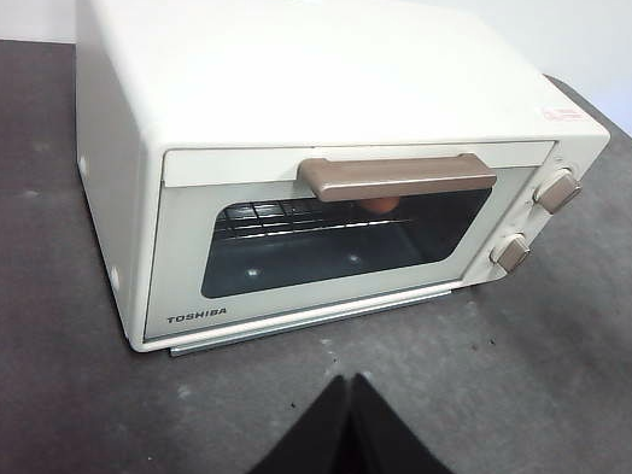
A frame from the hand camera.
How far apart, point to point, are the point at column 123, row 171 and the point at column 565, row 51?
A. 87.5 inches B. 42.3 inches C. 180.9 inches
B
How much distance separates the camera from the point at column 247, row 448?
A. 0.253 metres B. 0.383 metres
B
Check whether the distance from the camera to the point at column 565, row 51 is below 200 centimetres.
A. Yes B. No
A
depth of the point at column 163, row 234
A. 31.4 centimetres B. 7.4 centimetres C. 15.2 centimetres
A
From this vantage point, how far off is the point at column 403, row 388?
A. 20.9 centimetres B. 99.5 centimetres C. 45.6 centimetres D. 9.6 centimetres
C
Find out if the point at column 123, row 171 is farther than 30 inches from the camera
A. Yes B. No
B
